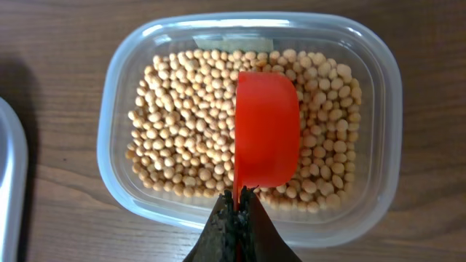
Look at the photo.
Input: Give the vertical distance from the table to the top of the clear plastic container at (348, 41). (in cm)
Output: 7.4
